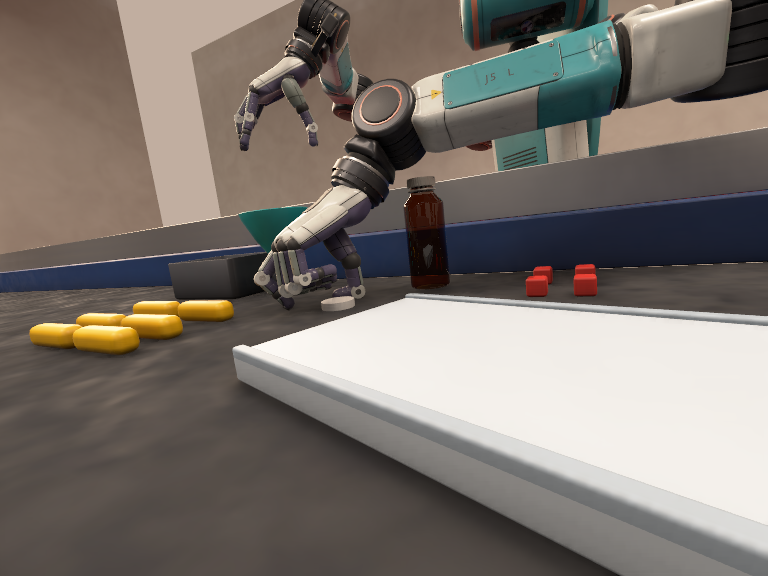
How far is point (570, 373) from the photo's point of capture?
0.469ft

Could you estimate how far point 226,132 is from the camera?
6789 mm

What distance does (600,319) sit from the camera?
8.02 inches

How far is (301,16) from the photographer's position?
0.623 m

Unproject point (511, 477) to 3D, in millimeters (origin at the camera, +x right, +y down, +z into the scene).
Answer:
(33, 49, 96)

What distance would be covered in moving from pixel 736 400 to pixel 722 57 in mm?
340

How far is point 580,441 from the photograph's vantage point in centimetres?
10.1

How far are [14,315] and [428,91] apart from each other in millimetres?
785

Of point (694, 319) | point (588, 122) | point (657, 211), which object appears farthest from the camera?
point (588, 122)

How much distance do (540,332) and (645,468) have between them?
109mm

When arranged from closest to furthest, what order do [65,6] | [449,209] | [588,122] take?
1. [449,209]
2. [588,122]
3. [65,6]

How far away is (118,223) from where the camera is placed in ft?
15.213

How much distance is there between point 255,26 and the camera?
19.861 ft

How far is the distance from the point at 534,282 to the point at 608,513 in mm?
285

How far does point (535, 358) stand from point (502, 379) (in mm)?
26

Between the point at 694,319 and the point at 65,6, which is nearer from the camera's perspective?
the point at 694,319

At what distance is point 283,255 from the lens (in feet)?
1.232

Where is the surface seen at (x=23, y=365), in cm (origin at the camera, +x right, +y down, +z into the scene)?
(-30.3, 6.5, 31.6)

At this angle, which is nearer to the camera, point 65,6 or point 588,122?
point 588,122

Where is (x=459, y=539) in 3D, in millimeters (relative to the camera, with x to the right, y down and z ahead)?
(19, 65, 96)

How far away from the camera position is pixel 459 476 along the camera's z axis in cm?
11.0

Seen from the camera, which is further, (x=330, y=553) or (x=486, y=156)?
(x=486, y=156)

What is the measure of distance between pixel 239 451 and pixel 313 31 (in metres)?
0.697
